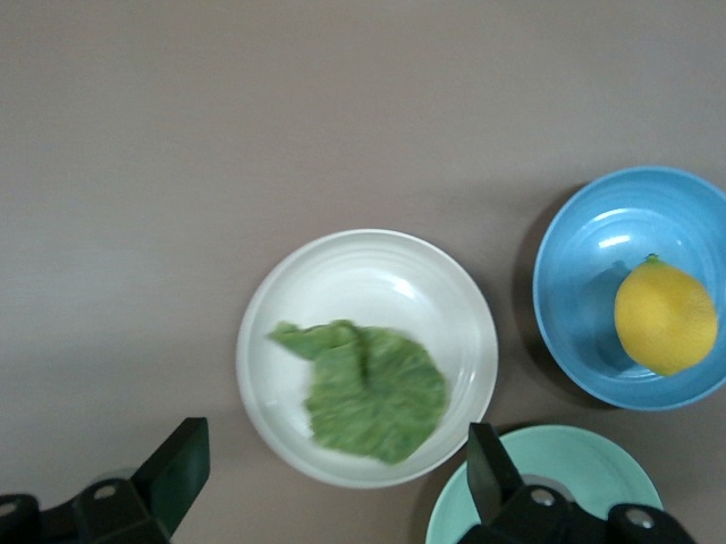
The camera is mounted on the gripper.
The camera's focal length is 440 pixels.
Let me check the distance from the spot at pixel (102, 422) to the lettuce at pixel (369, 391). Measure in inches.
That's roughly 8.3 in.
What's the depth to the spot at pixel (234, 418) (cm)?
35.0 cm.
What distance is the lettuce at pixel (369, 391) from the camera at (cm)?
Maybe 34.1 cm.
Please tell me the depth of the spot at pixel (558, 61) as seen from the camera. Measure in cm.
Looks like 36.8 cm.
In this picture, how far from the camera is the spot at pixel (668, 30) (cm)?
Somewhere near 37.5 cm.
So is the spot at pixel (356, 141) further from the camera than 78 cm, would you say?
nope
